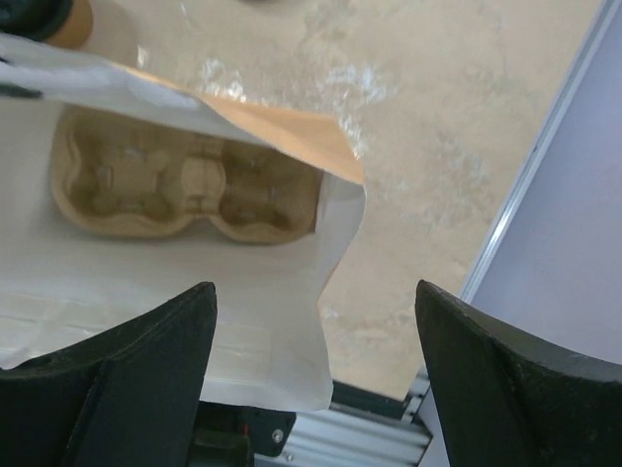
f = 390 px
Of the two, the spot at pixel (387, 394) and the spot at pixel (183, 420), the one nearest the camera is the spot at pixel (183, 420).
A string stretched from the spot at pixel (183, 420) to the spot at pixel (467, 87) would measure 46 centimeters.
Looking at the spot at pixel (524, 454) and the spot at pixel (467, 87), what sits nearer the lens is the spot at pixel (524, 454).
